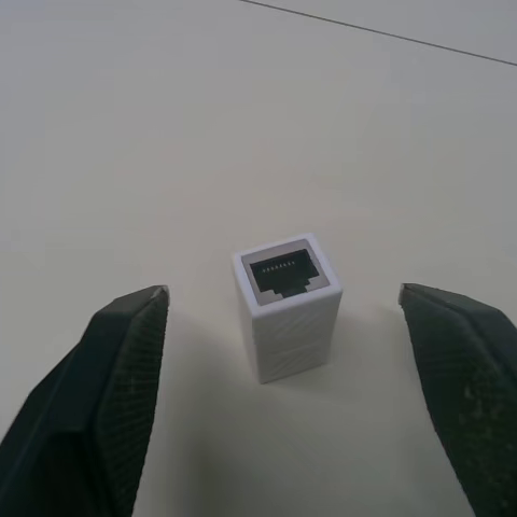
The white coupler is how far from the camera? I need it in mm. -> 87
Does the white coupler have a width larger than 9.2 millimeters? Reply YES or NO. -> YES.
